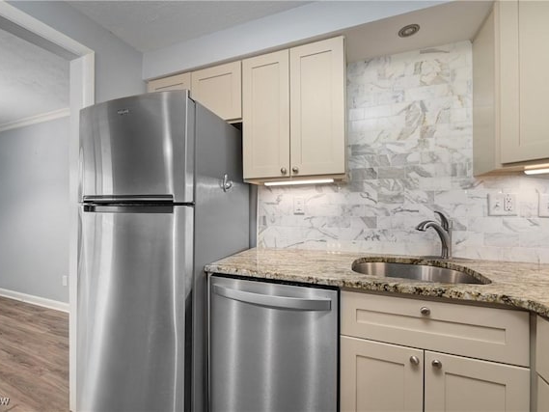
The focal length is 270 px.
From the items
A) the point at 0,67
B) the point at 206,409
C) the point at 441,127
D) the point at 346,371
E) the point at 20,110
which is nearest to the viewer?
the point at 346,371

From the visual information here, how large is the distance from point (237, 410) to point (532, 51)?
2.06 m

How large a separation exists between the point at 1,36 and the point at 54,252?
8.11 feet

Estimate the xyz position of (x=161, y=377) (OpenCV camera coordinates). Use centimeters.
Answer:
(-53, 81, 127)

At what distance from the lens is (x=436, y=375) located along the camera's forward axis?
1.06 m

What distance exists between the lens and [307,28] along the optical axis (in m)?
1.62

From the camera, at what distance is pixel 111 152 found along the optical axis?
136cm

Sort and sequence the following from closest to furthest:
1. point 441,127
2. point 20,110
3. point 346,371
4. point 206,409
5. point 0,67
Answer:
point 346,371 → point 206,409 → point 441,127 → point 0,67 → point 20,110

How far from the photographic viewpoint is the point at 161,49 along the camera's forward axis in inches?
80.0

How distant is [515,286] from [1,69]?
3.86 meters

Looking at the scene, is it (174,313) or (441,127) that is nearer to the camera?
(174,313)

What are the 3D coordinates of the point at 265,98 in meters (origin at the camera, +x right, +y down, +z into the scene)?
(-0.06, -0.68, 1.73)

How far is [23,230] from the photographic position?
3.61 metres

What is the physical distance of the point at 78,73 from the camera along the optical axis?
167 cm

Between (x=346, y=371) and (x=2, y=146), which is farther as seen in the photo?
(x=2, y=146)

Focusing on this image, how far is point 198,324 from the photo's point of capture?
4.39 feet

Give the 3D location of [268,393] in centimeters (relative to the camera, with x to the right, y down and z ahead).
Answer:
(-3, 85, 124)

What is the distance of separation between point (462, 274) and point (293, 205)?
1.07 meters

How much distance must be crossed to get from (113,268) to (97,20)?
5.17 feet

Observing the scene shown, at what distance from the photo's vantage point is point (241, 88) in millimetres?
1797

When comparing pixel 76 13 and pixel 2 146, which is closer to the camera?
pixel 76 13

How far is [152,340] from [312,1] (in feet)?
6.66

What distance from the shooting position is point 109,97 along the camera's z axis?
181 cm
